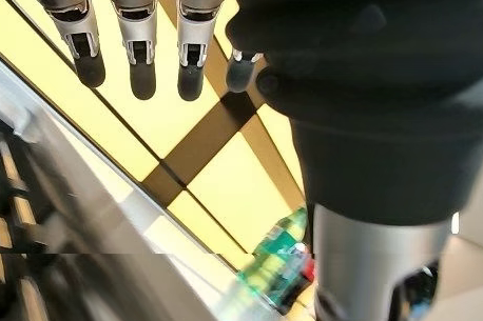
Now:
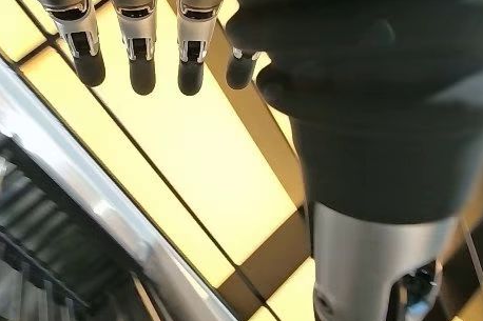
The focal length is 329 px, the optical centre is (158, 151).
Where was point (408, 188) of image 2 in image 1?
on the gripper
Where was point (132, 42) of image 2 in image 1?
on the gripper
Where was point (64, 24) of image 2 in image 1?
on the gripper
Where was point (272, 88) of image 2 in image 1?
on the gripper
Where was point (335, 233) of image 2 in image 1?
on the gripper
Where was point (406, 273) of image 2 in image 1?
on the gripper
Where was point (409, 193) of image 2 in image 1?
on the gripper
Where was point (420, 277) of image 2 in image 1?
on the gripper
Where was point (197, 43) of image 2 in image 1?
on the gripper
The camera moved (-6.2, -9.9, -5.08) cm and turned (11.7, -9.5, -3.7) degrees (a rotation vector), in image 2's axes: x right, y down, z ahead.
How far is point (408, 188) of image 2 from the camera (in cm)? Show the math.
Match in image 1: it moves with the camera, so can't triangulate
Depth ≈ 6.1 cm
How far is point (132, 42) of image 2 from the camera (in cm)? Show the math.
Match in image 1: it moves with the camera, so can't triangulate
Depth ≈ 15.3 cm
